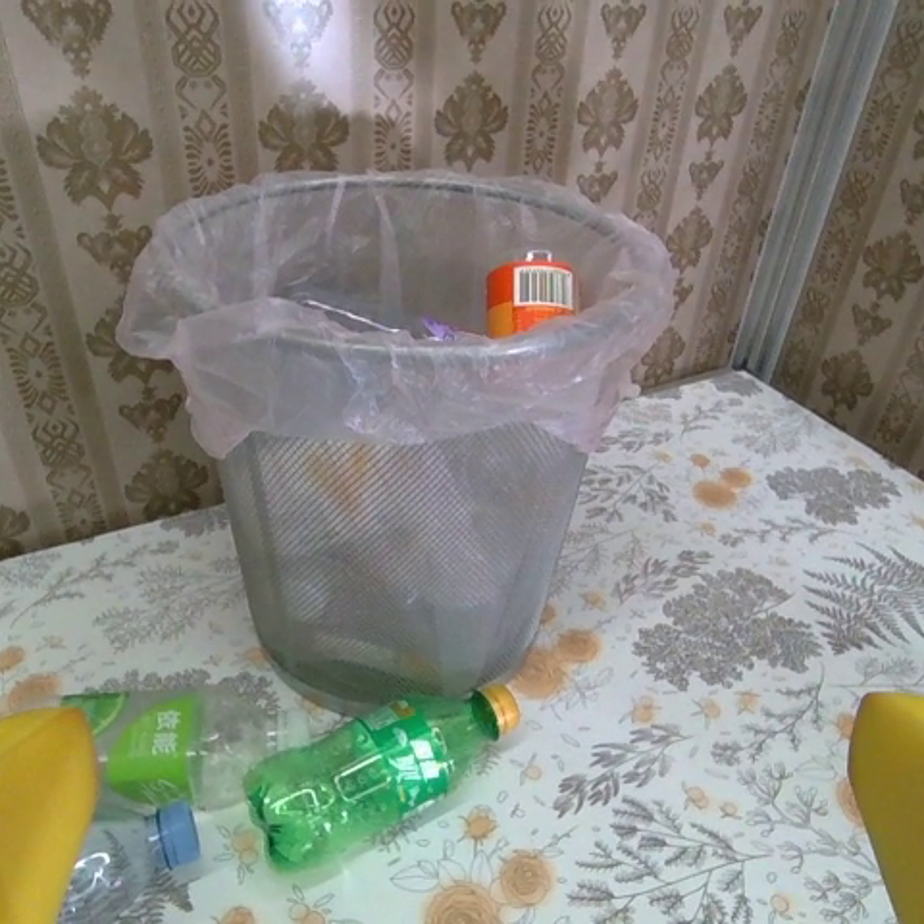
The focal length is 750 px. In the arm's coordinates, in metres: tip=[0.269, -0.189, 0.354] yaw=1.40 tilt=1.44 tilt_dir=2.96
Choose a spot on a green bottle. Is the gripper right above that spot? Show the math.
Green bottle: pixel (328, 794)
Going straight down, the gripper lands: below the image
Offset right in the image ≈ -0.055 m
Offset up in the image ≈ 0.170 m
Image right, in the arm's axes = (cos(yaw), sin(yaw)) = (cos(1.40), sin(1.40)) = (0.170, 0.985)
Image up, in the arm's axes = (-sin(yaw), cos(yaw)) = (-0.985, 0.170)
Move = offset right · image right + offset up · image up = -0.055 · (0.170, 0.985) + 0.170 · (-0.985, 0.170) = (-0.177, -0.025) m
New position = tip + move = (0.269, -0.189) + (-0.177, -0.025) = (0.092, -0.214) m
Length of the move = √((-0.177)² + (-0.025)²) = 0.179 m
Lined up (within 0.02 m)? 0.179 ≥ 0.02, so no
